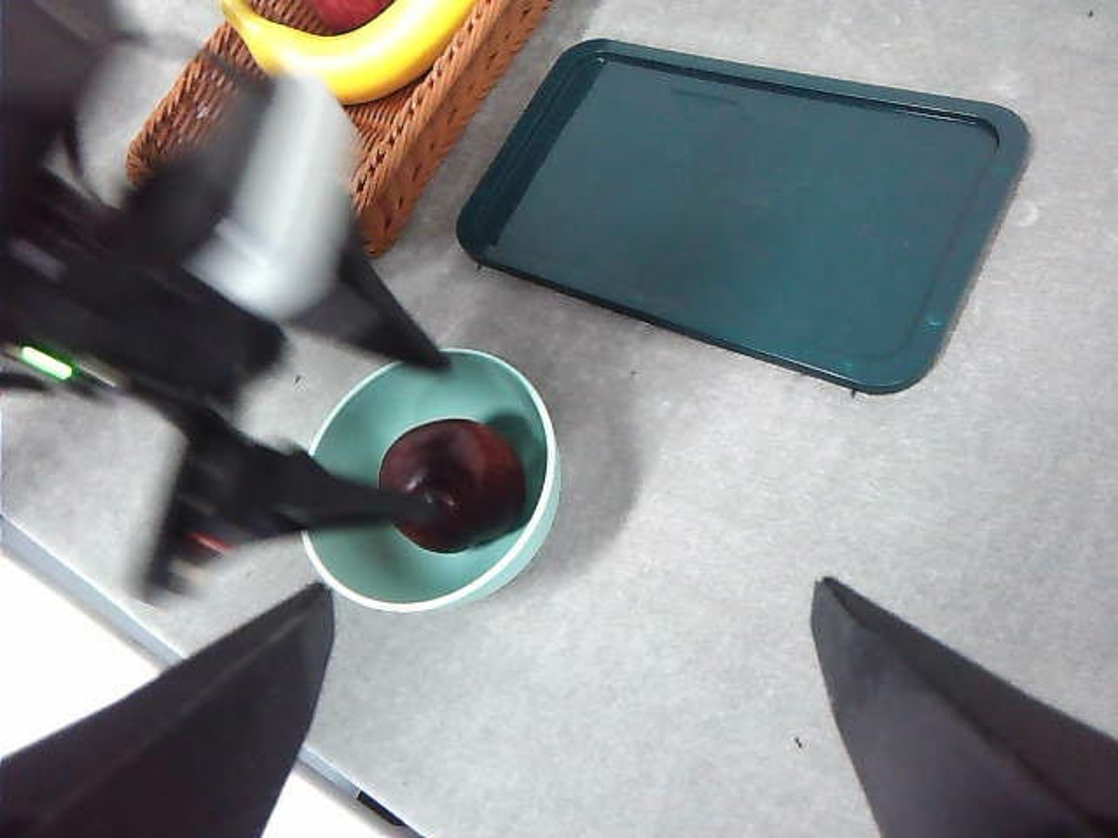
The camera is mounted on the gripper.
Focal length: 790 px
real length of the dark green tray? No need to be exact. -> around 10 inches
